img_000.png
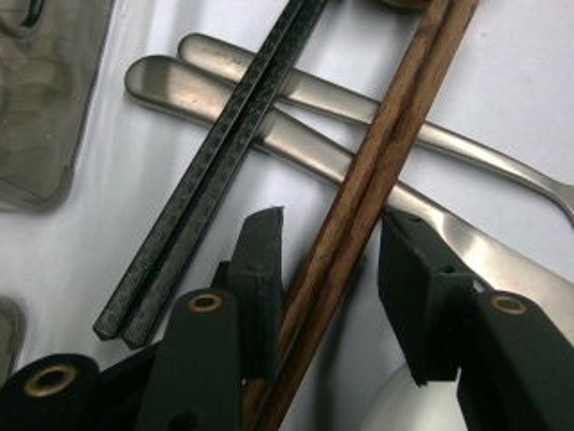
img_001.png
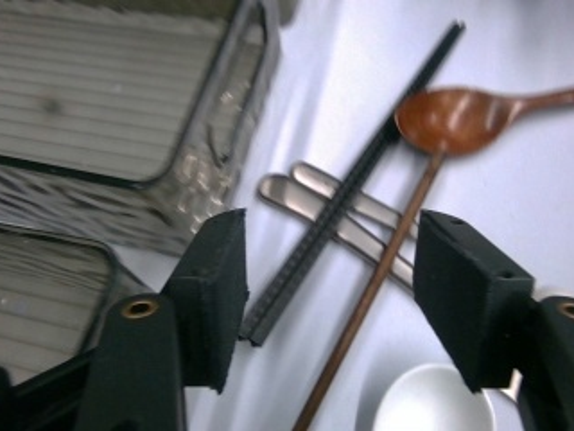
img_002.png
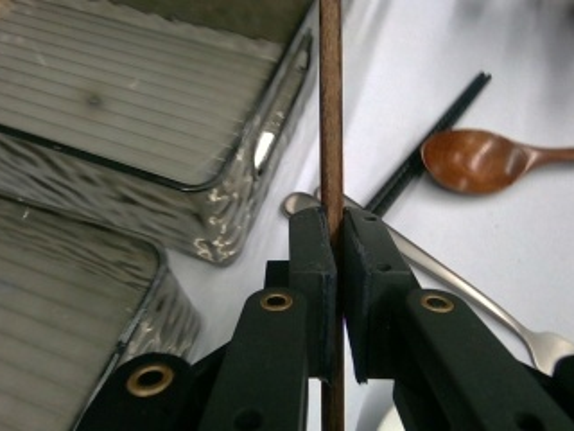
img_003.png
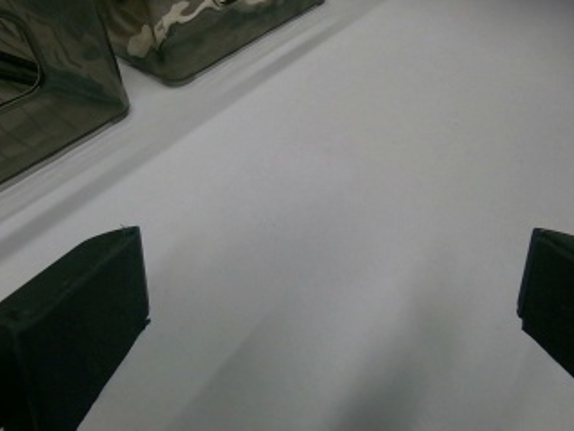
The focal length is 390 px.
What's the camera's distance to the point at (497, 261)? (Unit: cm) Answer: 15.0
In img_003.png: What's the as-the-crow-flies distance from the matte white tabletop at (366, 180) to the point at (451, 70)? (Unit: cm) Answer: 11.2
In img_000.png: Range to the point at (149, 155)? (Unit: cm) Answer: 12.2
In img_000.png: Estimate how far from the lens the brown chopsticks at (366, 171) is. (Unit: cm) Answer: 10.8
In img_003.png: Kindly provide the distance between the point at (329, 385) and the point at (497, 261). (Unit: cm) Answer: 8.3
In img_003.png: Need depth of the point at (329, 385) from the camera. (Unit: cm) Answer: 12.0
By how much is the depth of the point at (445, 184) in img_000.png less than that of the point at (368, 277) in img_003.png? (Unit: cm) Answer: 2.8
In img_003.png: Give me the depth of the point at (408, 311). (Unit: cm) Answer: 13.5
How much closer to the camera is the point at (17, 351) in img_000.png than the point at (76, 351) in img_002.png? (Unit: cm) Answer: 7.4
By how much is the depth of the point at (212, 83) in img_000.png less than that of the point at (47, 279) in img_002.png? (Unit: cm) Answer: 7.3
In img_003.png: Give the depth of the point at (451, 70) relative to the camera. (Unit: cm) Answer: 23.1
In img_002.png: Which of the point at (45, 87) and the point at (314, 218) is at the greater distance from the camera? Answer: point at (45, 87)
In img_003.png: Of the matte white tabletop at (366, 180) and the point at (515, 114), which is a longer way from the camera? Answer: point at (515, 114)
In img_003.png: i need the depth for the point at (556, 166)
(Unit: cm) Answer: 18.4
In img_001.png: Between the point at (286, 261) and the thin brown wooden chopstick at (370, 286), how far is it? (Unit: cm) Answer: 4.0
